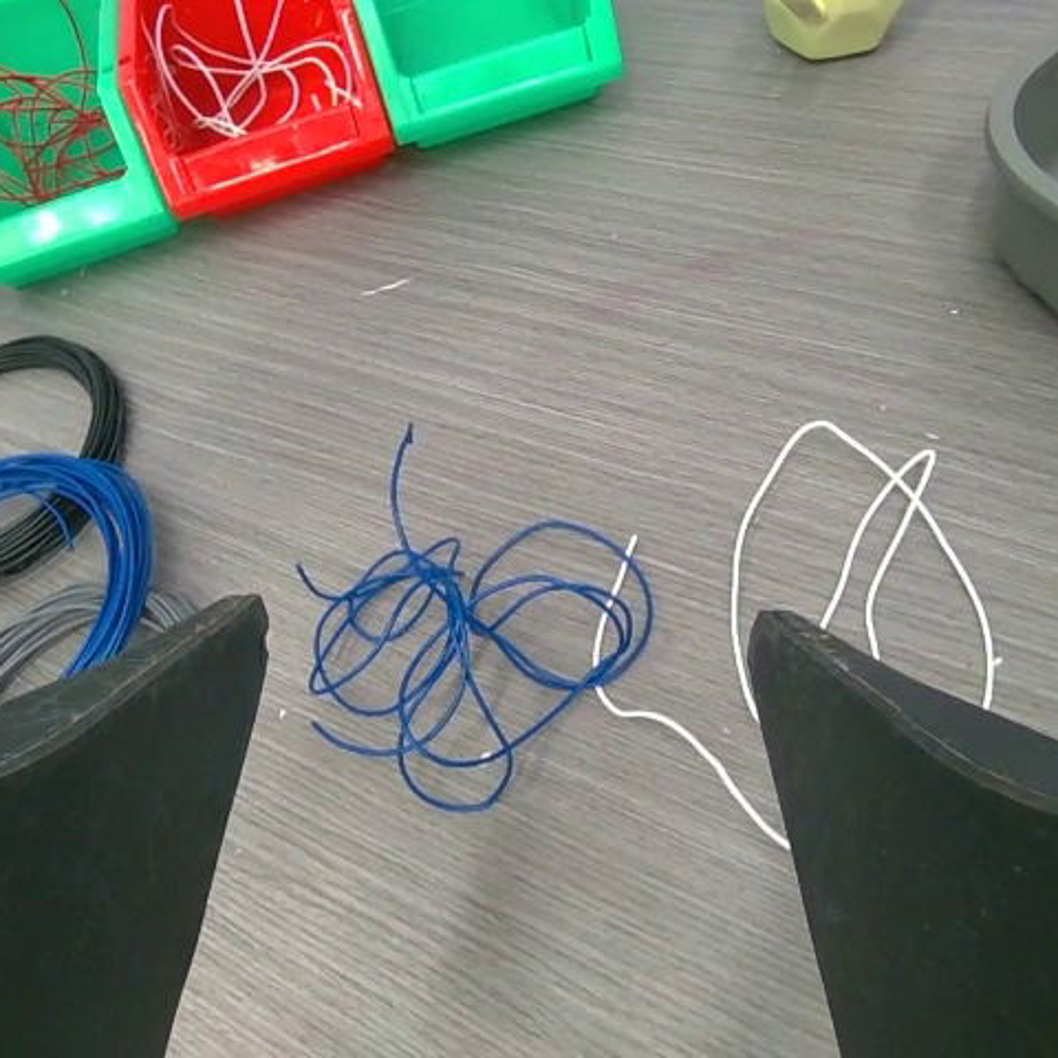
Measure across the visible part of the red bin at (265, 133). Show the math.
Actual span ≈ 12.0 cm
Opposite edges: (132, 120), (366, 50)
Span in the image = √((366 - 132)² + (120 - 50)²) = 244 px
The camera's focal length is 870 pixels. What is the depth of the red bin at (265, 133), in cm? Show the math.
Distance from the camera = focal length × actual span / span in the image = 870 × 12.0 / 244 = 42.8 cm
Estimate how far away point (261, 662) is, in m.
0.150
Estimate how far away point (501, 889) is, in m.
0.275
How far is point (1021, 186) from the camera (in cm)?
30.2
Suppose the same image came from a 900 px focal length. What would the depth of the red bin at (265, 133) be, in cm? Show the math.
Distance from the camera = focal length × actual span / span in the image = 900 × 12.0 / 244 = 44.3 cm
